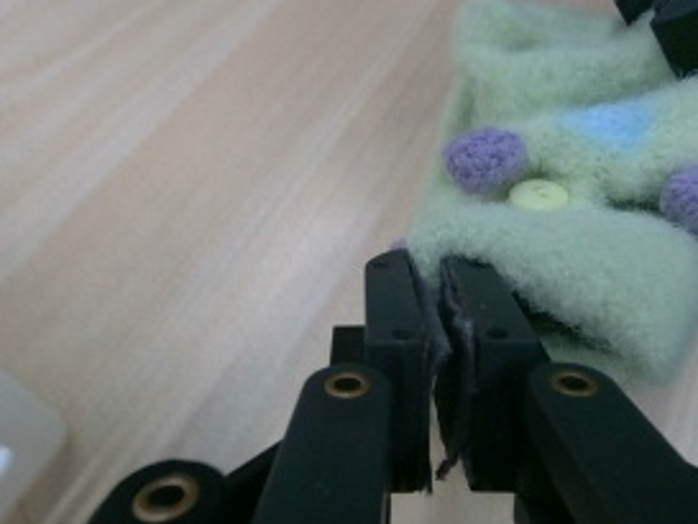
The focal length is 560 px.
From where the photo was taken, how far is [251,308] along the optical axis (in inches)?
6.05

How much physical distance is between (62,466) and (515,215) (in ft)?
0.384

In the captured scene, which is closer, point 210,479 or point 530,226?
point 210,479

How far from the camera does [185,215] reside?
0.169 meters

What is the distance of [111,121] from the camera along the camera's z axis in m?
0.187

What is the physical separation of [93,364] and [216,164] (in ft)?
0.229

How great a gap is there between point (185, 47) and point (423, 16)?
0.302 ft

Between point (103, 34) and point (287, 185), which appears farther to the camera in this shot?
point (103, 34)

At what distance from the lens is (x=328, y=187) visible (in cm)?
17.4

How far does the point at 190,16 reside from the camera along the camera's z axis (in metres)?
0.215

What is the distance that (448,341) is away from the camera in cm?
8.1

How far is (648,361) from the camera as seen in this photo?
78 millimetres

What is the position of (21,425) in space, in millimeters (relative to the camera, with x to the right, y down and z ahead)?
(-65, 33, 114)

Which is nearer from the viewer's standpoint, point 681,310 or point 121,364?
point 681,310

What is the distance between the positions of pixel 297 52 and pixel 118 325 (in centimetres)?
11.7

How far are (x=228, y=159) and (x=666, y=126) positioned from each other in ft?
0.411

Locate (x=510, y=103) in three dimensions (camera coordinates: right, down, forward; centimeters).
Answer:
(3.6, -3.6, 12.2)

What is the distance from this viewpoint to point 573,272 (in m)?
0.081

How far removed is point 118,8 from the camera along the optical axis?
0.217 m

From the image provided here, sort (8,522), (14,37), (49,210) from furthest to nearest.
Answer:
(14,37) > (49,210) > (8,522)

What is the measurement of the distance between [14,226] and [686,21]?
0.591 ft

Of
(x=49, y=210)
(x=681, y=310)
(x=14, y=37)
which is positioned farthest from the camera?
(x=14, y=37)

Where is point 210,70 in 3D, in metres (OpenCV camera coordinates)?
(-0.049, -0.069, 0.200)
